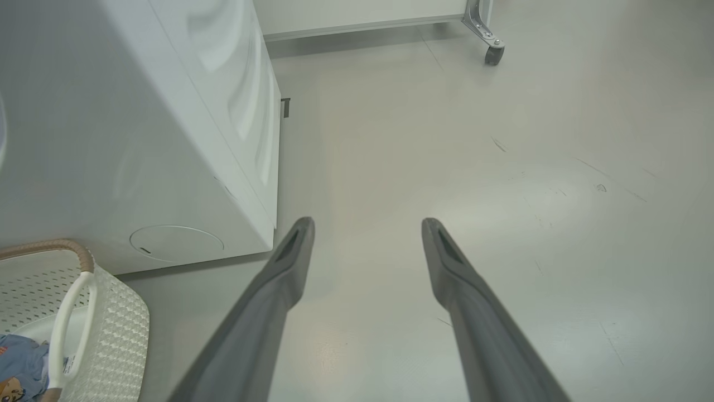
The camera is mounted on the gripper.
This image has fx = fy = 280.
[request] Can you tell if the point at column 530, row 29 is closer to the camera than the point at column 361, row 355? (Y/N)
[reply] N.
[request] What's the distance to the point at column 333, row 132 from the camera position in inches?
[reply] ~23.7 inches.
[request] What distance separates the point at column 93, row 85 from the camera in inches?
[reply] ~7.0 inches.
[request] i need the depth for the point at column 543, row 282
Measure in inches.
[reply] ~15.3 inches.
[request] How far away does the point at column 453, row 81 sit from the point where this was shot in inches?
[reply] ~27.9 inches.
